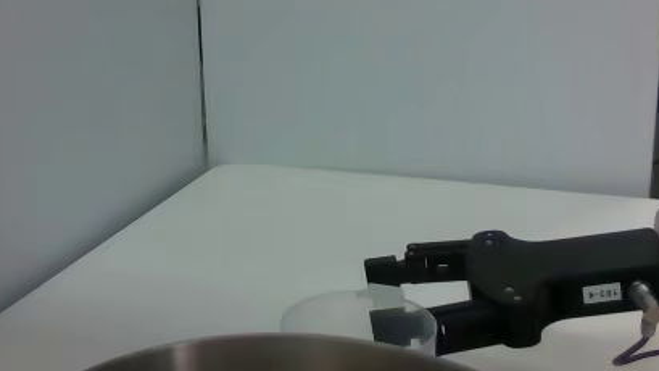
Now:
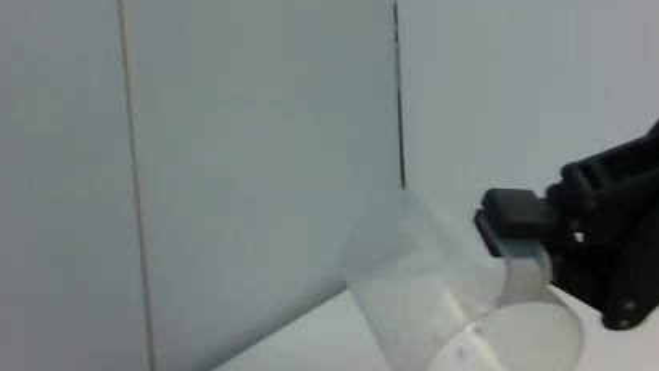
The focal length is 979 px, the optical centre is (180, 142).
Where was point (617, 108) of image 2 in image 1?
[405, 21]
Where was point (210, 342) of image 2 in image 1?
[4, 279]
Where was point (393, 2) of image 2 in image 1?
out of view
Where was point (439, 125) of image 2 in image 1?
[236, 38]
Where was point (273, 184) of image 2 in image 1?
[68, 108]
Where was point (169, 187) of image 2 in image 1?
out of view
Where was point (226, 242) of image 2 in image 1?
[19, 172]
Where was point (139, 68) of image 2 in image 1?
out of view
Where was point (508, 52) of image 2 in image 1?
out of view
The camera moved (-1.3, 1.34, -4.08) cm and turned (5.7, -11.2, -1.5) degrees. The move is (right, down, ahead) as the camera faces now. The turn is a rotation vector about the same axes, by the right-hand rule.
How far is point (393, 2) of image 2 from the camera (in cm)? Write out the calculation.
In image 1: out of view, so can't triangulate
Depth by eye ≈ 93.6 cm
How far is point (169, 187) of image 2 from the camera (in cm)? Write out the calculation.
In image 1: out of view, so can't triangulate
Depth by eye ≈ 67.2 cm
